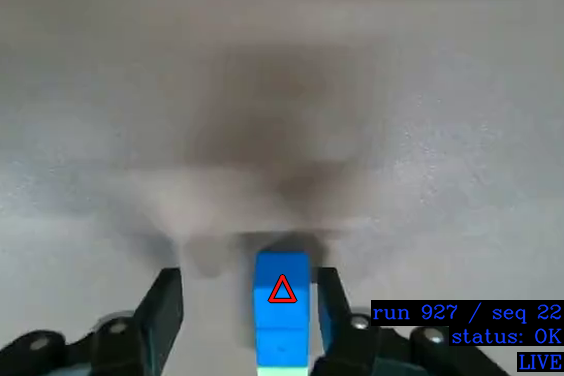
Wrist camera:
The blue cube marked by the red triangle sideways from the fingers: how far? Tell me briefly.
1.1 cm to the right or so.

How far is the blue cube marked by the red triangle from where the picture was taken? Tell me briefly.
13.0 cm, roughly.

